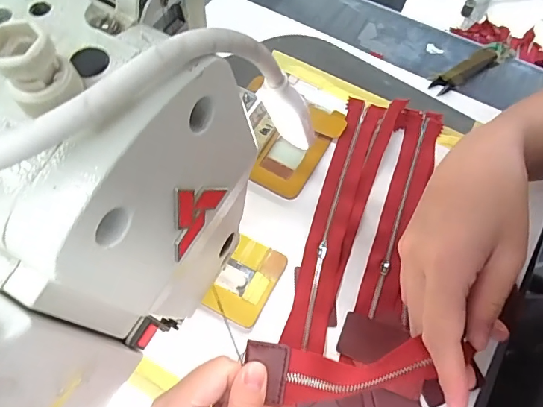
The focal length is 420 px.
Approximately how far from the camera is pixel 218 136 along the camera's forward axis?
0.551 ft

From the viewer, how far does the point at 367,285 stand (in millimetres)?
367

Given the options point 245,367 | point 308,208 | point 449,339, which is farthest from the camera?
point 308,208

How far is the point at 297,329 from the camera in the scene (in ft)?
1.16

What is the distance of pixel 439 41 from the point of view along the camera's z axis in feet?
1.61

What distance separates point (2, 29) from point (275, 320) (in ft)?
0.96

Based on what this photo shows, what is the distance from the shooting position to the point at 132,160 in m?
0.13

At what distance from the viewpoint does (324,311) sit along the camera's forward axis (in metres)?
0.36

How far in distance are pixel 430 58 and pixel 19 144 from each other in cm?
47.0

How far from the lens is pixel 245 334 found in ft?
1.15

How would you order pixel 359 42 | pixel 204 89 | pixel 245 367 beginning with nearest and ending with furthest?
1. pixel 204 89
2. pixel 245 367
3. pixel 359 42

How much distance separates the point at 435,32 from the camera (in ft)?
1.63

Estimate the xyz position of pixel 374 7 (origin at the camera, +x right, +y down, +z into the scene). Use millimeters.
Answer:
(126, -239, 513)

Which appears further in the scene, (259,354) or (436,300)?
(259,354)

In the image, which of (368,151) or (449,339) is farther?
(368,151)

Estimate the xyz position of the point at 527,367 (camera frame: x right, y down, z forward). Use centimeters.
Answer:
(23.8, 15.3, 39.0)

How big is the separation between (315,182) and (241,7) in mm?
271

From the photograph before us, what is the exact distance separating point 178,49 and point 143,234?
6.6 cm

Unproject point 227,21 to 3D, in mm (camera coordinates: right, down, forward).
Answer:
(-60, -244, 563)

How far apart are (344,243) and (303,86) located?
0.612 feet

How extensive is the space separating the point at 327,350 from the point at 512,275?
0.17 m

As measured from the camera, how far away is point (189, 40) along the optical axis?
13.2 centimetres

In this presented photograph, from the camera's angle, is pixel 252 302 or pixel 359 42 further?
pixel 359 42
